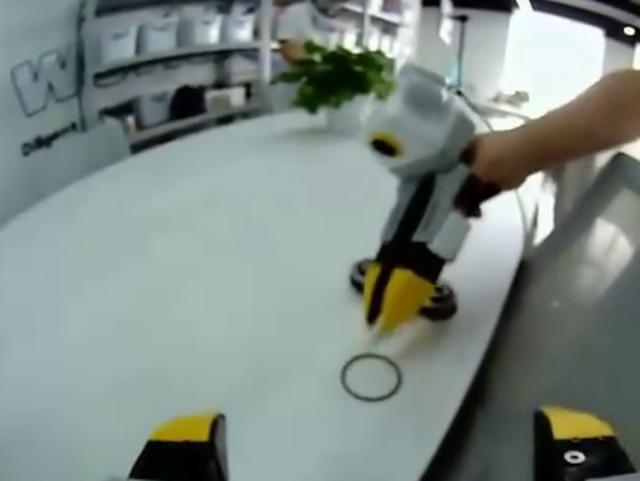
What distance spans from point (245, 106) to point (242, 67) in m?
0.52

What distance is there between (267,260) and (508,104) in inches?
174.26

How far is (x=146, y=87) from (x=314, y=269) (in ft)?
8.79

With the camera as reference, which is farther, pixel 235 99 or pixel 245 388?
pixel 235 99

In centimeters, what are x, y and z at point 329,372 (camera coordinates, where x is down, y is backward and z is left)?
(9.9, -22.2, -0.5)

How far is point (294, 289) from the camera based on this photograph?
308 millimetres

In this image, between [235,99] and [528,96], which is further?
[528,96]

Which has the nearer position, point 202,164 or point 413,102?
point 413,102

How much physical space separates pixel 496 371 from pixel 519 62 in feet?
17.07

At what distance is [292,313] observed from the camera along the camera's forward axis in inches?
11.03

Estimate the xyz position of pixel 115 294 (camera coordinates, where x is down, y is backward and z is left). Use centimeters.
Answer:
(5.6, -31.6, 24.9)

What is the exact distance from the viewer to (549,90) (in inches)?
133.06

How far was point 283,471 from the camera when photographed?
0.510 feet

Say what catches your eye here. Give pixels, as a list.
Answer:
- ring [370,375]

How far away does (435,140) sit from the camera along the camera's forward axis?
197 mm

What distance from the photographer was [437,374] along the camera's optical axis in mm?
210

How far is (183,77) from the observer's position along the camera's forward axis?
2348 mm

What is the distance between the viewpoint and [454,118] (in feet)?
0.65
